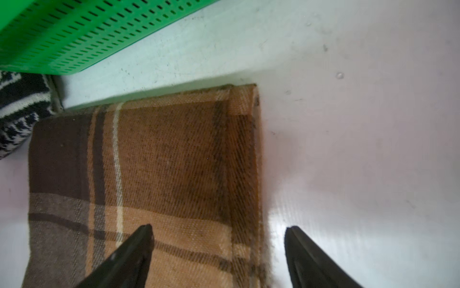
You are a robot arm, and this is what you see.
The basket located at (58, 35) lies roughly nineteen centimetres from the fingertips.
The brown scarf located at (157, 161) lies roughly eight centimetres from the fingertips.
